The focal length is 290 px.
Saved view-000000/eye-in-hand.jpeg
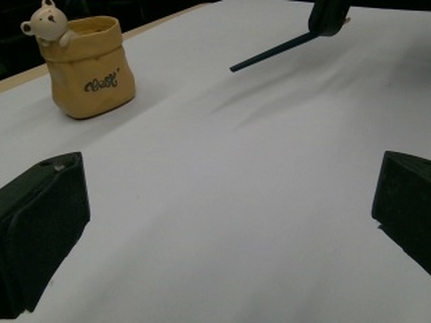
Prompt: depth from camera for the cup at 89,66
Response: Approx. 0.263 metres

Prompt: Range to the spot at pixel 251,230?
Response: Approx. 0.179 metres

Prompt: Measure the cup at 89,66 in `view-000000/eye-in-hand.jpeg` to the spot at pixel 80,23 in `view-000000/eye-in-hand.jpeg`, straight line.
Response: Approx. 0.068 metres

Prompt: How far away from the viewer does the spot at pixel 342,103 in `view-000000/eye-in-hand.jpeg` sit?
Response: Approx. 0.287 metres

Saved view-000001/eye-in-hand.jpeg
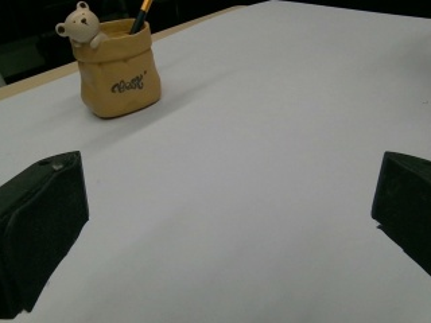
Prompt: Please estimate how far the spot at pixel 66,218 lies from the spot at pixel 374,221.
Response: Approx. 0.178 metres

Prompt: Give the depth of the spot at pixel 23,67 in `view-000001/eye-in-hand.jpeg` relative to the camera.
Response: Approx. 1.435 metres

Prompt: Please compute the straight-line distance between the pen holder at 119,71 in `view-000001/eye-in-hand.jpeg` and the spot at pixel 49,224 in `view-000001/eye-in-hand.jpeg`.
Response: Approx. 0.230 metres

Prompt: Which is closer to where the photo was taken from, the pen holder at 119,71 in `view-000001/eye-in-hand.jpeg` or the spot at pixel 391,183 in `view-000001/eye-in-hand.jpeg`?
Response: The spot at pixel 391,183 in `view-000001/eye-in-hand.jpeg`

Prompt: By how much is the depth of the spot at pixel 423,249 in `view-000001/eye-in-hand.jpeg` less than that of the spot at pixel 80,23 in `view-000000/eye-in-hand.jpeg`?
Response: 0.218 metres

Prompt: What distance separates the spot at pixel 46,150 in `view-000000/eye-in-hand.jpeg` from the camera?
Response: Approx. 0.255 metres

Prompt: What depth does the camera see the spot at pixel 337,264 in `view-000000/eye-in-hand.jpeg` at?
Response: Approx. 0.159 metres

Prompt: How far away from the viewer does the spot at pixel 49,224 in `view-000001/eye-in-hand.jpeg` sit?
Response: Approx. 0.072 metres

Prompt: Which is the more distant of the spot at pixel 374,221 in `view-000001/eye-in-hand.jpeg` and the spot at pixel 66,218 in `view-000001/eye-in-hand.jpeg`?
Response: The spot at pixel 374,221 in `view-000001/eye-in-hand.jpeg`

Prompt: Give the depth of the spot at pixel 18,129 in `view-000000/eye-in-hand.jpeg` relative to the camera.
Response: Approx. 0.284 metres

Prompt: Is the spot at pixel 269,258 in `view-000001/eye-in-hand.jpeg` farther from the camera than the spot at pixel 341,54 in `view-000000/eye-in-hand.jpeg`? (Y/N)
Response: N

